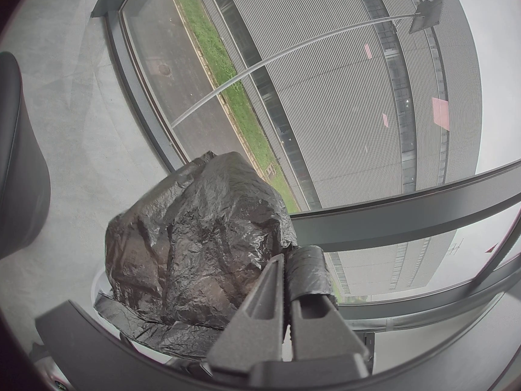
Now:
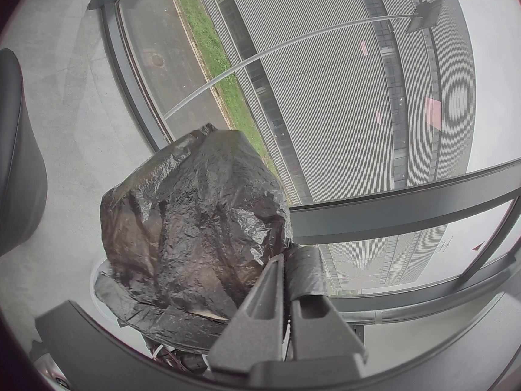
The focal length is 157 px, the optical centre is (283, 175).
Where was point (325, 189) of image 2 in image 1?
[334, 194]
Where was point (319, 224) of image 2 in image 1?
[328, 230]
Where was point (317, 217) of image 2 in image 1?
[327, 223]
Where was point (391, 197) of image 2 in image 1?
[402, 201]
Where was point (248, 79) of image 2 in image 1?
[254, 86]
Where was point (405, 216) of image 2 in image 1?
[416, 220]
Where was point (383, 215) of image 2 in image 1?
[394, 219]
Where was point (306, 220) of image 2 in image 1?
[315, 227]
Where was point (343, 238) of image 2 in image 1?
[353, 244]
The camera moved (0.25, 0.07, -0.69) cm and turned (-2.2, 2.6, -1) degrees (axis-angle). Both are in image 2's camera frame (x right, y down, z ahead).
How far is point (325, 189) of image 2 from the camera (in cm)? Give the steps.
In image 1: (334, 194)
Lens distortion: small
Without the rotation = (334, 194) rotated by (2.2, -2.6, 1) degrees = (326, 189)
Parallax in x = 326 − 325 = 1 px, too small to triangulate
Estimated depth ≈ 110.3 cm
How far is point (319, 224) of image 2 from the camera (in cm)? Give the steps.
In image 1: (328, 230)
Lens distortion: small
Without the rotation = (328, 230) rotated by (2.2, -2.6, 1) degrees = (319, 223)
Parallax in y = 223 − 224 = -1 px, too small to triangulate
Estimated depth ≈ 60.6 cm
